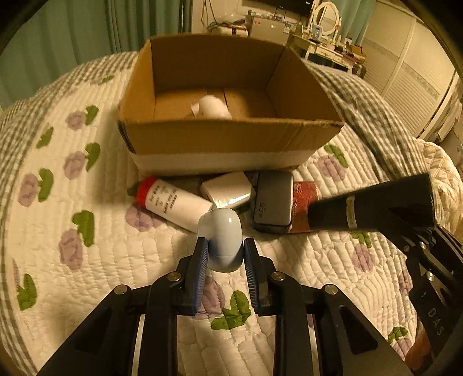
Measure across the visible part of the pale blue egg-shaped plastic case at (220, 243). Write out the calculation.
True span ≈ 4.5 cm
Opposite edges: (217, 208), (224, 272)
Span in the image = √((224 − 217)² + (272 − 208)²) = 64 px
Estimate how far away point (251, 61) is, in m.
0.227
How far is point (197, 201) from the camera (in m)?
0.174
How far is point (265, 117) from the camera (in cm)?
26.6
